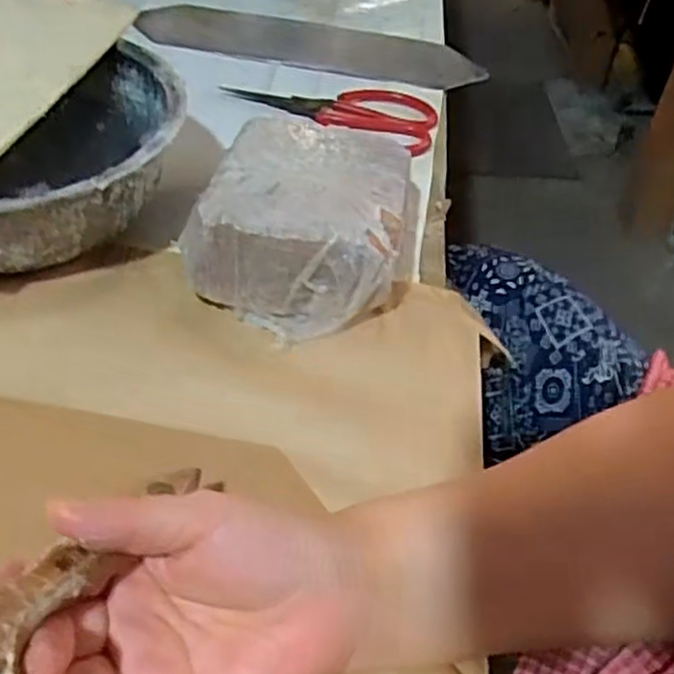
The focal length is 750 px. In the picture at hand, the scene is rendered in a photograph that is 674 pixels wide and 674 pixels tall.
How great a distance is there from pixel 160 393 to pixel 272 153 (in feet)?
0.557

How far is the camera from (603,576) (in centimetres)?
28.5

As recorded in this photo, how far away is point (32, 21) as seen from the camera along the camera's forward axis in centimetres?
50.7

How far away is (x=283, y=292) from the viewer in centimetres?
41.9

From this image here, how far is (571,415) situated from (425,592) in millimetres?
204

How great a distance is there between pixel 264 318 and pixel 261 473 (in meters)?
0.104

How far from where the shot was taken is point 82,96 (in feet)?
1.663

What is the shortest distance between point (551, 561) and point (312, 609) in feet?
0.301

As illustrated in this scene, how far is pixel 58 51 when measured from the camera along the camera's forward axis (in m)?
0.487

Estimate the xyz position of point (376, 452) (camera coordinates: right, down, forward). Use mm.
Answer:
(20, 58, 379)

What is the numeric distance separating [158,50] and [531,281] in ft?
1.440

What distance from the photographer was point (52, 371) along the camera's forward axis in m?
0.390

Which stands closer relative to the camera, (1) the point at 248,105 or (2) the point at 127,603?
(2) the point at 127,603

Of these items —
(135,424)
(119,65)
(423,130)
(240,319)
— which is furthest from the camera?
(423,130)

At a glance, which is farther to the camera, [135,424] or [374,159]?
[374,159]

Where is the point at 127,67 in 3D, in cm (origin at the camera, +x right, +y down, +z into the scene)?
(-14.7, -18.9, 52.1)

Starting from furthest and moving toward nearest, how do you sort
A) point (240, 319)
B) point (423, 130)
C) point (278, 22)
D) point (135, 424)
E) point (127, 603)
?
point (278, 22) > point (423, 130) > point (240, 319) > point (135, 424) > point (127, 603)

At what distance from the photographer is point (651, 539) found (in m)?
0.282

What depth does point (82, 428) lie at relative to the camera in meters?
0.374

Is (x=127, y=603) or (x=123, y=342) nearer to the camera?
(x=127, y=603)

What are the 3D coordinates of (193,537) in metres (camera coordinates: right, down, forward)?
(-0.051, 0.071, 0.266)

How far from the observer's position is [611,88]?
209.0 centimetres

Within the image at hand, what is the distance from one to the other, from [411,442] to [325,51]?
546mm
